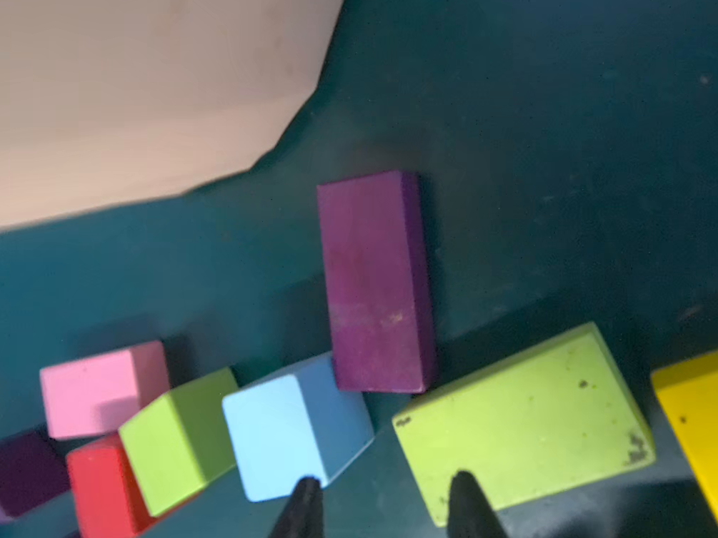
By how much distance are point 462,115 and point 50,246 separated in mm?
205

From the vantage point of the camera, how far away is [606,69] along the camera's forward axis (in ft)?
0.389

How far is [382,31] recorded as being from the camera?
0.476 feet

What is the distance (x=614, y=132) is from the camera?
0.119 metres

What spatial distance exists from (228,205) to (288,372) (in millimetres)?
70

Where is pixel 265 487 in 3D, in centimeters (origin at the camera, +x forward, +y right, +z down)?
(14.2, -2.6, 5.8)

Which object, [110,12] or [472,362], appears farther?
[472,362]

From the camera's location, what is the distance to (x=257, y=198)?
0.174m

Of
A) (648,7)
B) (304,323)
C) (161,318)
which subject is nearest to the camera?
(648,7)

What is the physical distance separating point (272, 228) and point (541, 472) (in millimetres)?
110

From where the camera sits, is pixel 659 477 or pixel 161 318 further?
pixel 161 318

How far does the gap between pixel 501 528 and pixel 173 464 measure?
0.379 feet

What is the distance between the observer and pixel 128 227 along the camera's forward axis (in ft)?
0.681

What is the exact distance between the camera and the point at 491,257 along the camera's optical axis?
0.136 metres

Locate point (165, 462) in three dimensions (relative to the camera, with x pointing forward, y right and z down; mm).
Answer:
(162, -62, 58)

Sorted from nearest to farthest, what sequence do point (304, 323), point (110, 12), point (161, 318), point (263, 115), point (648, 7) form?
point (110, 12) → point (648, 7) → point (263, 115) → point (304, 323) → point (161, 318)

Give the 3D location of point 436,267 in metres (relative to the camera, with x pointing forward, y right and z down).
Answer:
(0.144, 0.024, -0.001)

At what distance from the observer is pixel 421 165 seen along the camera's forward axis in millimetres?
143

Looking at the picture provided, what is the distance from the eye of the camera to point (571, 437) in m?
0.114

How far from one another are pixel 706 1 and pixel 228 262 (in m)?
0.162

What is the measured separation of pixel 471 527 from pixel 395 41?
0.122 metres

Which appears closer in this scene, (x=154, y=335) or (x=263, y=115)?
(x=263, y=115)

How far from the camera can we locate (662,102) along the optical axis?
0.113 metres
